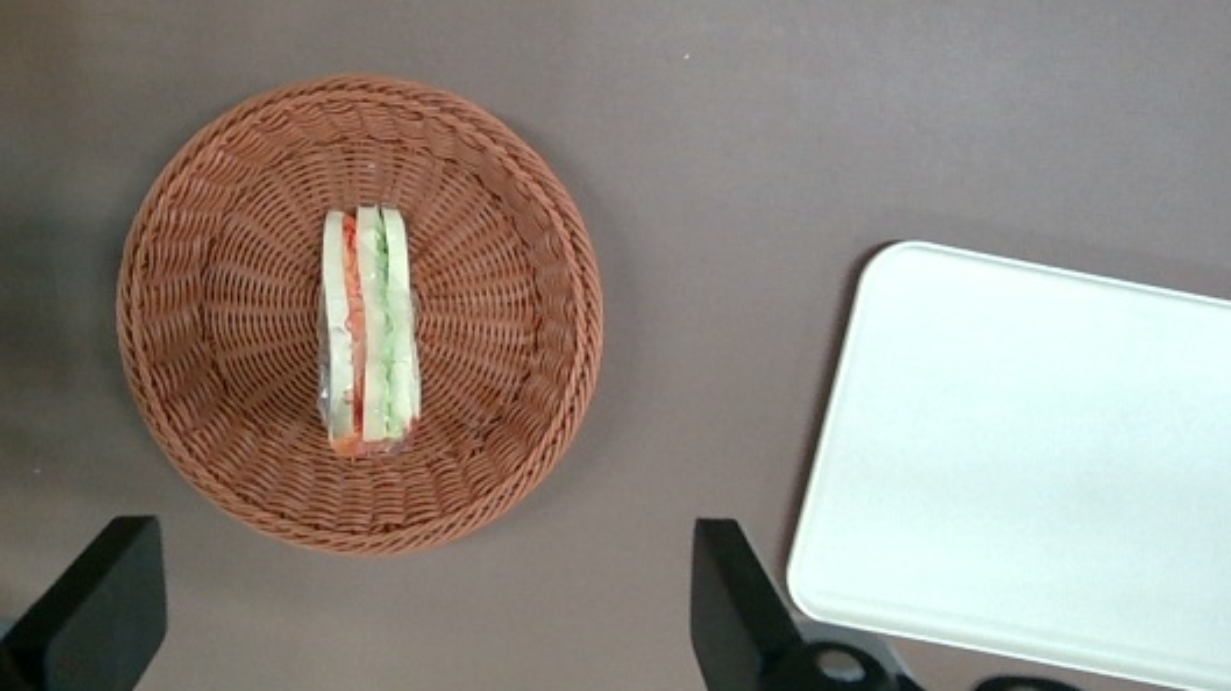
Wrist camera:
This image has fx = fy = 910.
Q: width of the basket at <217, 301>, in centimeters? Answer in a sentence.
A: The real-world width of the basket at <217, 301> is close to 29.3 cm.
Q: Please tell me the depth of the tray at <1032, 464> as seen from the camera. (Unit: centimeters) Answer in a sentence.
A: Along the camera's viewing axis, the tray at <1032, 464> is 59.8 cm out.
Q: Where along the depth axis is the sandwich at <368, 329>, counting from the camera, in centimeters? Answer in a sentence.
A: Relative to the camera, the sandwich at <368, 329> sits at a depth of 50.7 cm.
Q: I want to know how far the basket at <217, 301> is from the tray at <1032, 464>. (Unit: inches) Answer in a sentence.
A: The direct distance between the basket at <217, 301> and the tray at <1032, 464> works out to 21.6 in.
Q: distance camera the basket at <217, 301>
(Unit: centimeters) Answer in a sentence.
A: The camera sees the basket at <217, 301> at a depth of 58.7 cm.
